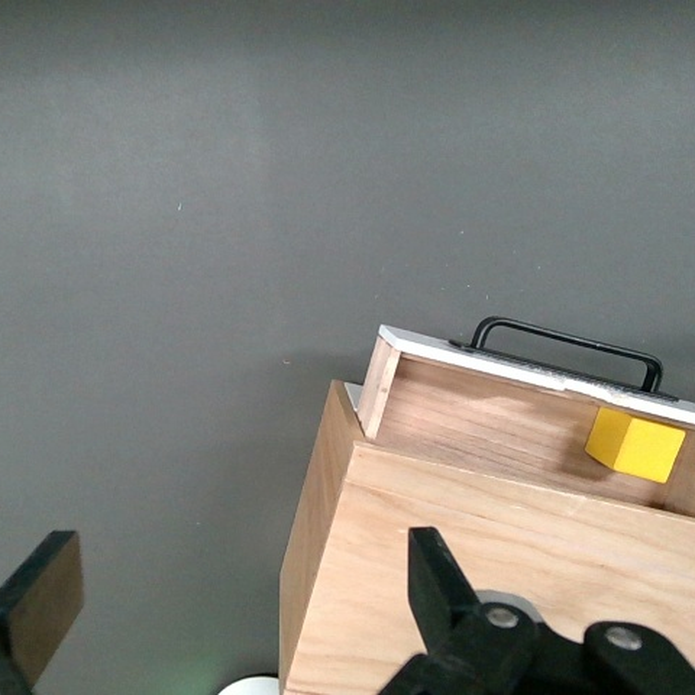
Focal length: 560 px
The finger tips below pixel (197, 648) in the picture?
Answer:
No
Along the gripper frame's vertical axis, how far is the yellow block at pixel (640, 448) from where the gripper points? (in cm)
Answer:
Down 4.3 centimeters
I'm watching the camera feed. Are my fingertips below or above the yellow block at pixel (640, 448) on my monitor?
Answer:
Below
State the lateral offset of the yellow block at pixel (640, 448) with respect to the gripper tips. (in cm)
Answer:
Right 30.8 centimeters
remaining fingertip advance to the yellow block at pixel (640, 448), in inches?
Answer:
11.7 inches
